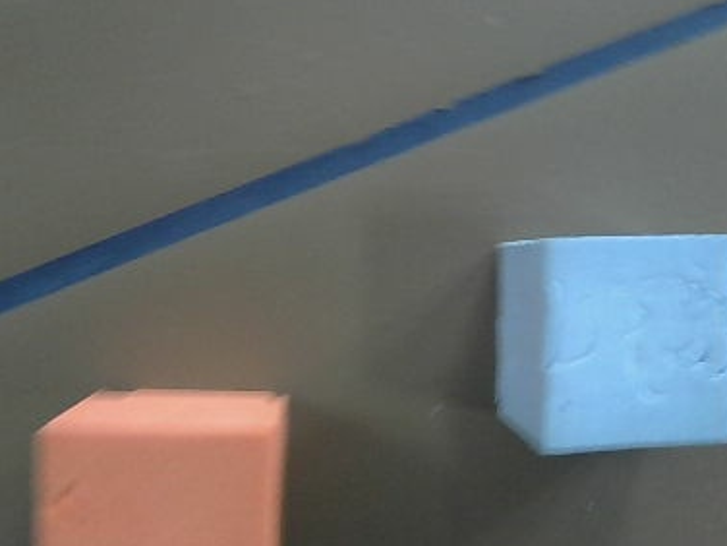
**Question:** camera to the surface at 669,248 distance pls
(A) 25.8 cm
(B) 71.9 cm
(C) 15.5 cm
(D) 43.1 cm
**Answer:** A

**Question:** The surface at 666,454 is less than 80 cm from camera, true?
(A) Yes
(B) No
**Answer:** A

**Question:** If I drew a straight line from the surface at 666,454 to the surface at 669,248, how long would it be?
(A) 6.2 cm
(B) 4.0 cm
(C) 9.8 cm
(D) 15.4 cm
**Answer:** C

